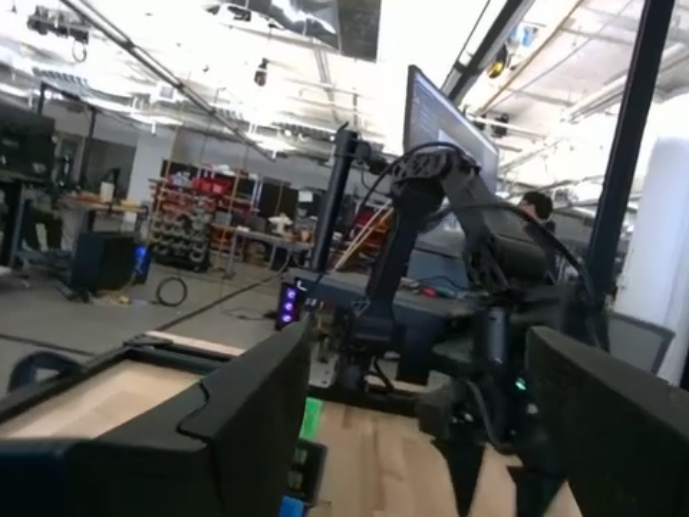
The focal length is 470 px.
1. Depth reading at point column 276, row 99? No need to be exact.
16 feet.
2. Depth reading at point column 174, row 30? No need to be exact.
16 feet.
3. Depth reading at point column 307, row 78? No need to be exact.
15 feet.
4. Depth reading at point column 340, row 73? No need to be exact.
15 feet.
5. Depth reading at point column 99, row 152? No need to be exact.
16 feet.
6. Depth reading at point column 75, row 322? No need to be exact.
10 feet.
